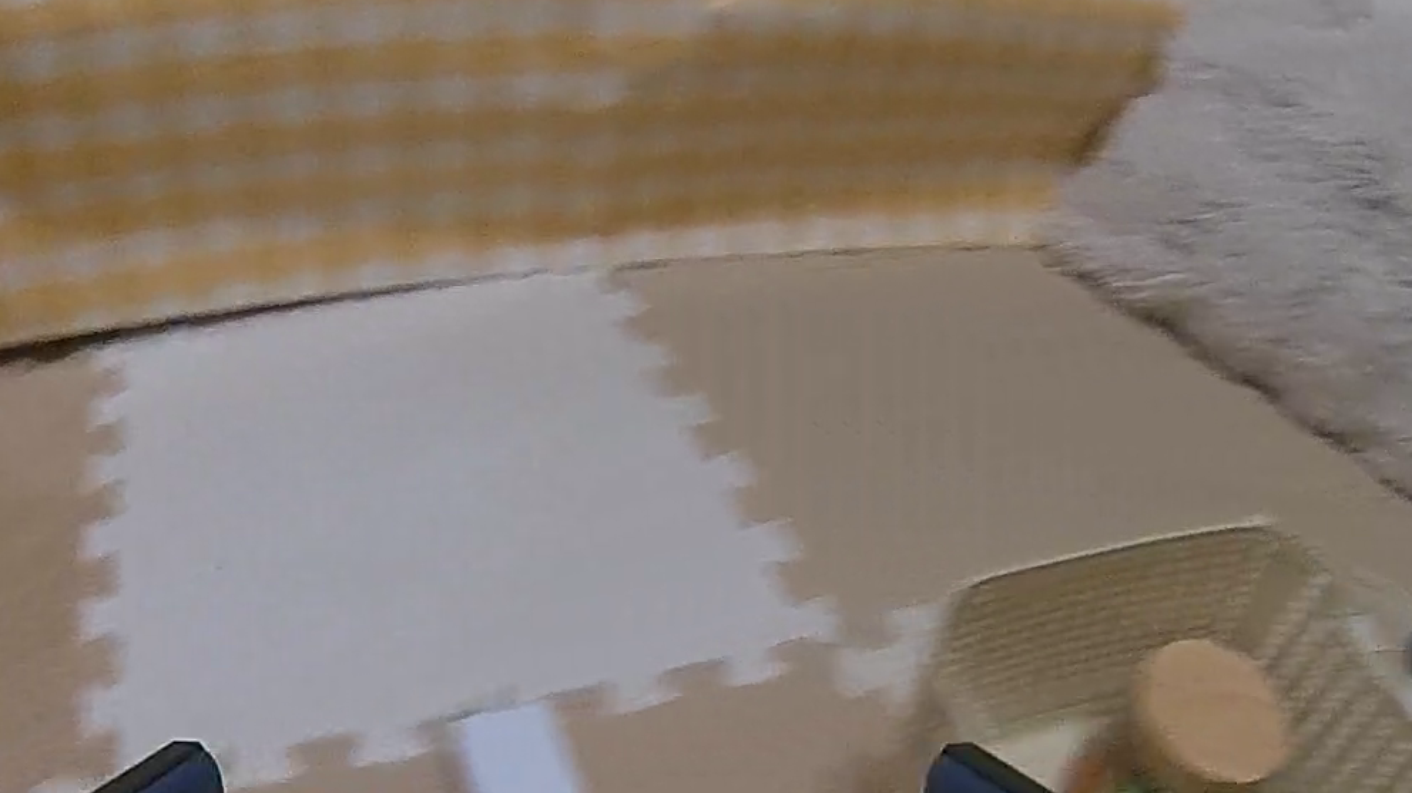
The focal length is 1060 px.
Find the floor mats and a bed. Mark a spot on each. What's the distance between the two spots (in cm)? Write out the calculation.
Floor mats: pixel (421, 464), depth ≈ 48.1 cm
Bed: pixel (406, 37), depth ≈ 46.5 cm
Offset in the image plane ≈ 20.4 cm
Depth offset = 48.1 − 46.5 = 1.6 cm
Distance = √(offset in the image plane² + depth offset²) = √(20.4² + 1.6²) = 20.5 cm
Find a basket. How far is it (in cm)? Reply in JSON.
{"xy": [1275, 592], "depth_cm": 34.3}
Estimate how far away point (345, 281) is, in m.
0.571
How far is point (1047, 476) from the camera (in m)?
0.500
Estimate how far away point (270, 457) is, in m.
0.480
